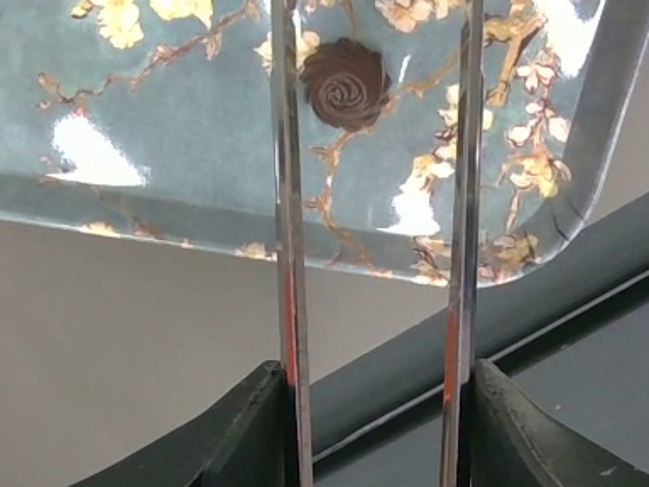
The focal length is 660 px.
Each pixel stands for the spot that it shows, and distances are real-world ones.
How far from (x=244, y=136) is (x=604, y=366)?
6.68 inches

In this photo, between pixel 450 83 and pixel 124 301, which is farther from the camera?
pixel 124 301

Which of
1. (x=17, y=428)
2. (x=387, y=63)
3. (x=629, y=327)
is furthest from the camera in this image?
(x=17, y=428)

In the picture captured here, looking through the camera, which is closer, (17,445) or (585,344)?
(585,344)

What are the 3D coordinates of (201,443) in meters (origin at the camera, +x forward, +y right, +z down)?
(0.096, -0.018, 0.029)

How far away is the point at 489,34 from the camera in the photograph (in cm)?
22.2

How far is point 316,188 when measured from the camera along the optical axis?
9.43 inches

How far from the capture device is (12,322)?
0.860 feet

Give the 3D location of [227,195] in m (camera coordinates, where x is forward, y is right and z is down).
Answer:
(0.241, -0.034, -0.017)

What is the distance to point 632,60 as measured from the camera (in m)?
0.212

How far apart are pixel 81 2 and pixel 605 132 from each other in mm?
176

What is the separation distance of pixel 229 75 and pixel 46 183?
0.247 ft

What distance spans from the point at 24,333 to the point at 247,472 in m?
0.193

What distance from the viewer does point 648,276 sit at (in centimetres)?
25.9

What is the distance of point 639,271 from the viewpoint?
0.259 meters

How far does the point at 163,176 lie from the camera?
23.9cm

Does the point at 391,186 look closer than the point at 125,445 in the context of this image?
Yes

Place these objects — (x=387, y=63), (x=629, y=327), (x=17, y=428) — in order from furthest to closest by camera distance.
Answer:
(x=17, y=428)
(x=629, y=327)
(x=387, y=63)

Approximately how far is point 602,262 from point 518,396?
0.164 meters

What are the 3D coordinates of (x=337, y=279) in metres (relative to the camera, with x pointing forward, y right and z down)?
(0.255, 0.005, 0.014)

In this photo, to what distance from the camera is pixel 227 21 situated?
221 millimetres

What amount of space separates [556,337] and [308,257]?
112 mm

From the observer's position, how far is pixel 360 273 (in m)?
0.235
